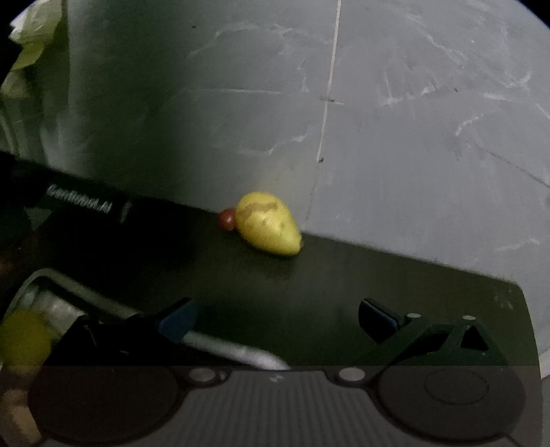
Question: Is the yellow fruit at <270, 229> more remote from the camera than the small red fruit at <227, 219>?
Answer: no

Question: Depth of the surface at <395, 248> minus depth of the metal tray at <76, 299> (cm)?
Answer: around 7.9 cm

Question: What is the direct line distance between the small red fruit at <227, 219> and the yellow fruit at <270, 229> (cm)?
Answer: around 6.0 cm

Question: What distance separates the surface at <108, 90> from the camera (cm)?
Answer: around 19.0 cm

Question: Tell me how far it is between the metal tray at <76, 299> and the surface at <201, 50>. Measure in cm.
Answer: around 24.7 cm

